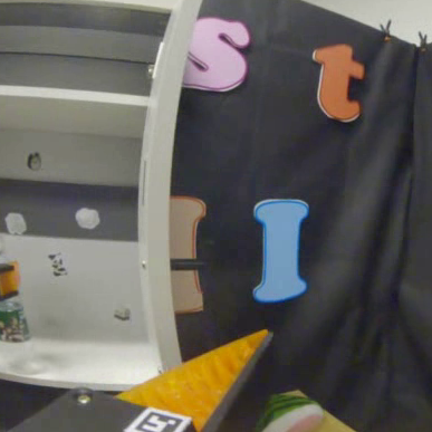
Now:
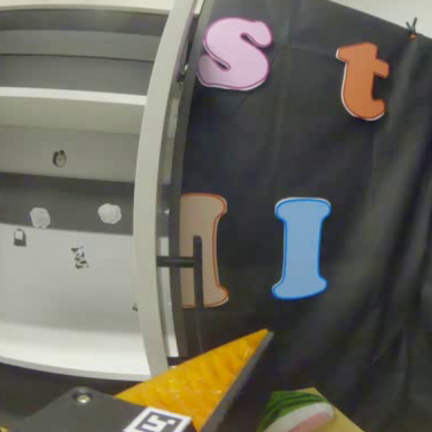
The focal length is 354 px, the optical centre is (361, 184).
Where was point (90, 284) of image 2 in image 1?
[69, 292]
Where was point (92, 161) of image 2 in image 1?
[68, 164]
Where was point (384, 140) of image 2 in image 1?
[359, 141]
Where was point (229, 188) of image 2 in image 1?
[208, 190]
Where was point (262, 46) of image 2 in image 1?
[240, 47]
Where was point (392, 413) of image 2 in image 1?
[377, 412]
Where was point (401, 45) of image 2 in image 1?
[375, 47]
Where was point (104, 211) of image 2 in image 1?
[82, 216]
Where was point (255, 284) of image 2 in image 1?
[235, 287]
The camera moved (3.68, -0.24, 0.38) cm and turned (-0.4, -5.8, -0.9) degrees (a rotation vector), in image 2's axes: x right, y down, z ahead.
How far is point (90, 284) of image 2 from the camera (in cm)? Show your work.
Same point in image 1: (69, 292)
Lens distortion: too large to triangulate
Depth by eye ≈ 57.4 cm
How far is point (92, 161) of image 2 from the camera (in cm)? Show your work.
Same point in image 1: (68, 164)
Lens distortion: too large to triangulate
Depth by eye ≈ 58.4 cm
